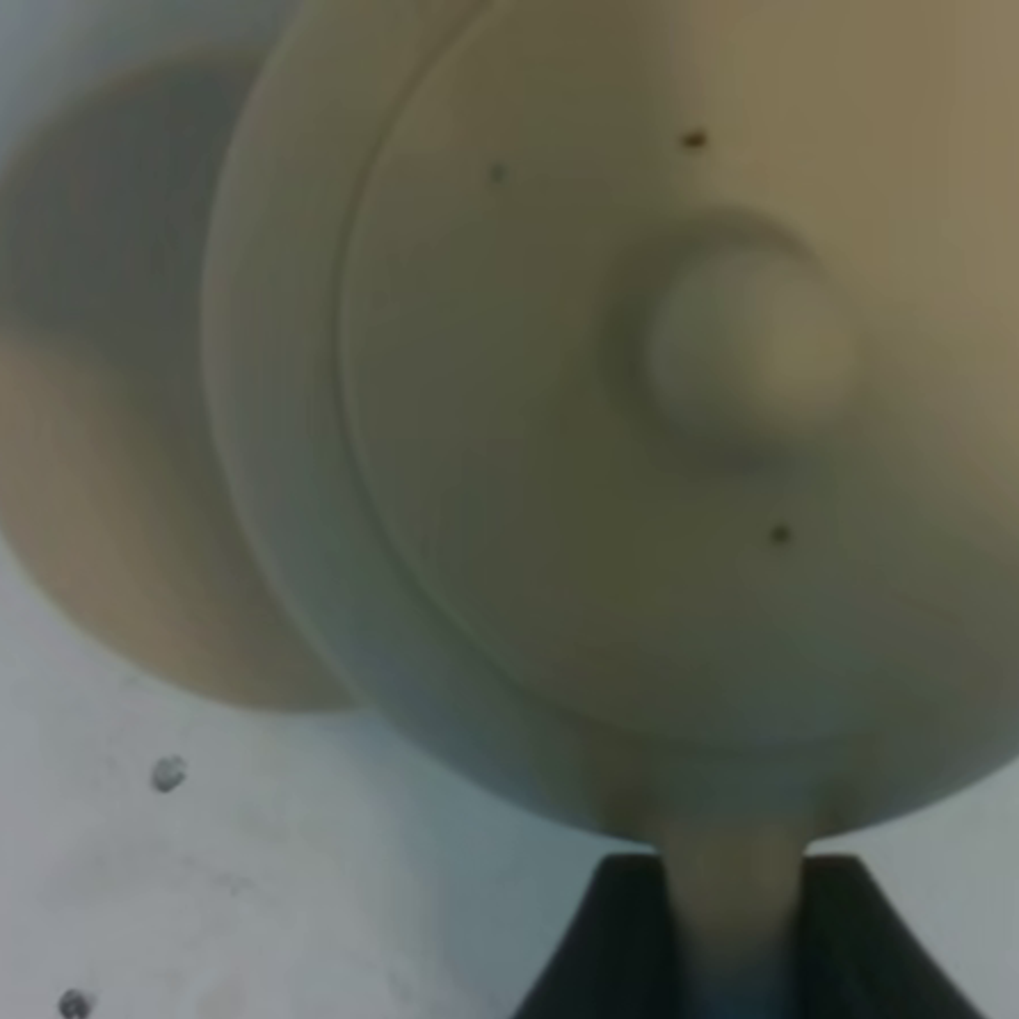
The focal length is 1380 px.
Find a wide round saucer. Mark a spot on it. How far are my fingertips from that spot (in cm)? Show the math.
Where the fingertips would meet: pixel (719, 895), depth ≈ 12.4 cm
Wide round saucer: pixel (99, 458), depth ≈ 24.3 cm
Forward = object depth − fingertip depth = 24.3 − 12.4 = 11.9 cm
Right of the fingertips ≈ -10.5 cm
Down from the fingertips ≈ -4.8 cm
Straight-line distance = √(forward² + right² + down²) = √(11.9² + (-10.5)² + (-4.8)²) = 16.6 cm
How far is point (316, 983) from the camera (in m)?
0.268
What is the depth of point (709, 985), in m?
0.104
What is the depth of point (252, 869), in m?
0.263
